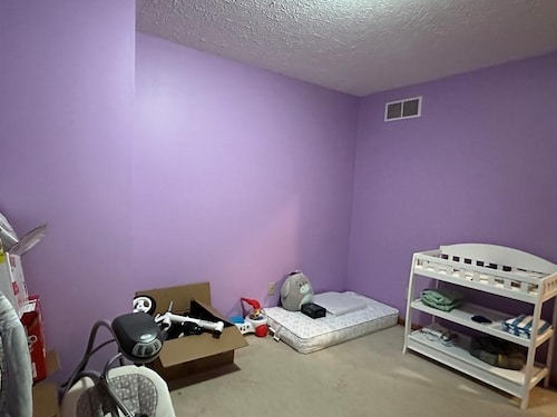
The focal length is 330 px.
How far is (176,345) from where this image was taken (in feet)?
6.43

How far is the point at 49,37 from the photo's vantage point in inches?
52.2

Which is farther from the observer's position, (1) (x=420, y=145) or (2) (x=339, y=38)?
(1) (x=420, y=145)

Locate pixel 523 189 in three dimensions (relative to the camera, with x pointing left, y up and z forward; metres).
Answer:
(-1.69, 0.13, 2.38)

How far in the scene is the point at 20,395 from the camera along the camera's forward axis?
60cm

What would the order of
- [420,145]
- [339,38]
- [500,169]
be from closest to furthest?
1. [339,38]
2. [500,169]
3. [420,145]

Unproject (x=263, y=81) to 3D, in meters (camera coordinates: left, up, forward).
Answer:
(0.13, 1.02, 2.68)

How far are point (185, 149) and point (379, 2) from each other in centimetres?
146

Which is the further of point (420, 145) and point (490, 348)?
point (420, 145)

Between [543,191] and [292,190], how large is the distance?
177cm

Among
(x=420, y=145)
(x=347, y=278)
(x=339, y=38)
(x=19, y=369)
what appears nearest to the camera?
(x=19, y=369)

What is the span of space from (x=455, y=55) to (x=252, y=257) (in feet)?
6.81

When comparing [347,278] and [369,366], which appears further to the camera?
[347,278]

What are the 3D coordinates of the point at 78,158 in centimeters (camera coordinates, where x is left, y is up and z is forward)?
(90, 22, 142)

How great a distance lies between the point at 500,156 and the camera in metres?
2.49

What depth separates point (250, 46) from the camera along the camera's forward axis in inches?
87.2

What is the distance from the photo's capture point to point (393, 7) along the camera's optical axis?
1.71 metres

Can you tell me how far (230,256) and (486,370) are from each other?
1.90 metres

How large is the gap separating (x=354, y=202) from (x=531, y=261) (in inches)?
60.3

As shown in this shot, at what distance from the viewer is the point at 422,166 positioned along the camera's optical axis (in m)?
2.92

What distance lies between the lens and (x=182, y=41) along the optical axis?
85.1 inches

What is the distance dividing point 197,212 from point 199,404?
127 centimetres

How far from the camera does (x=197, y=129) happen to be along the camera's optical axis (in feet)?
7.79
